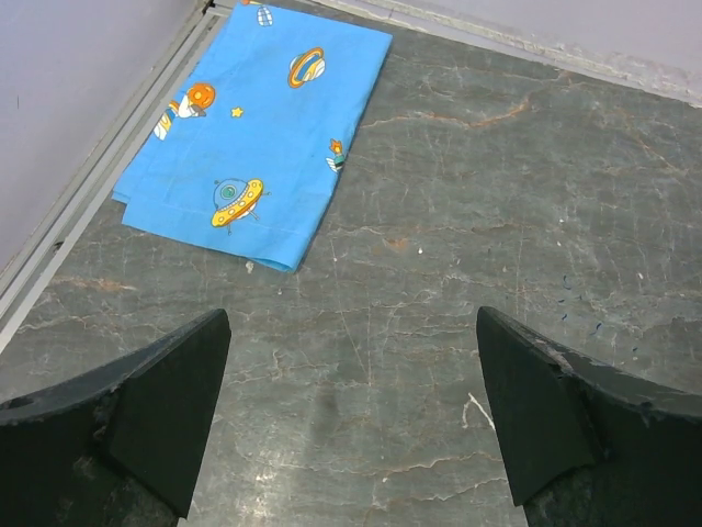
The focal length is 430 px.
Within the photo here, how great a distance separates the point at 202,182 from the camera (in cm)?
37.9

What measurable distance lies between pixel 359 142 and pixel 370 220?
0.086 meters

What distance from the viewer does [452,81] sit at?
0.447 metres

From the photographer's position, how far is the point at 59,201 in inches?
15.04

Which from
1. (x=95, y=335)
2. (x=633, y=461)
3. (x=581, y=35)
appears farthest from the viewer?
(x=581, y=35)

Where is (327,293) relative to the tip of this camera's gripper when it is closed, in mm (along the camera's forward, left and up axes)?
(198, 22, -6)

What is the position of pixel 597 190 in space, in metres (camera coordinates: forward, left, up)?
(0.397, -0.224, 0.068)

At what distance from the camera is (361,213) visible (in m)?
0.379

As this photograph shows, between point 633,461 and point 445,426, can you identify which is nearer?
point 633,461

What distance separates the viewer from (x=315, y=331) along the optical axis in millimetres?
335

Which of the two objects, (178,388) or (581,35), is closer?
(178,388)

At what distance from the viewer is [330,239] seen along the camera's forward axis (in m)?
0.367

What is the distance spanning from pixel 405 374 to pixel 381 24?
1.273 feet

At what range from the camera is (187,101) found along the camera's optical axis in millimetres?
411

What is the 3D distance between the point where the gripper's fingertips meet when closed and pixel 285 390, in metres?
0.189

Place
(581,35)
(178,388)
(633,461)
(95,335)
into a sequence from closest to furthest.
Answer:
(633,461) → (178,388) → (95,335) → (581,35)

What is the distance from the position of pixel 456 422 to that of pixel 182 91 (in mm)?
388

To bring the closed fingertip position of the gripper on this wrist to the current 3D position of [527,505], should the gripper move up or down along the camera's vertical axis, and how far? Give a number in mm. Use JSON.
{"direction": "down", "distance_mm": 41}

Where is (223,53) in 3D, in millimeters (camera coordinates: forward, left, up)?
(439, 139, 216)

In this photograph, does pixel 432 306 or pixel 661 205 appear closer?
pixel 432 306

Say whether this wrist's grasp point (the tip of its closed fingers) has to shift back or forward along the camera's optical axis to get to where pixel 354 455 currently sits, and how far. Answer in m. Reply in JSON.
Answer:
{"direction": "forward", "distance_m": 0.150}

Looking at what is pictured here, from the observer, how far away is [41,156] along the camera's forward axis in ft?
1.247

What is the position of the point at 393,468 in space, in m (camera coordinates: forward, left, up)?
(0.296, -0.025, -0.143)

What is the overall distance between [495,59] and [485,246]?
0.230 m

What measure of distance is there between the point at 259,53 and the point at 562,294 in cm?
37.3

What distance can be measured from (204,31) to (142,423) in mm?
507

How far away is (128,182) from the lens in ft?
1.242
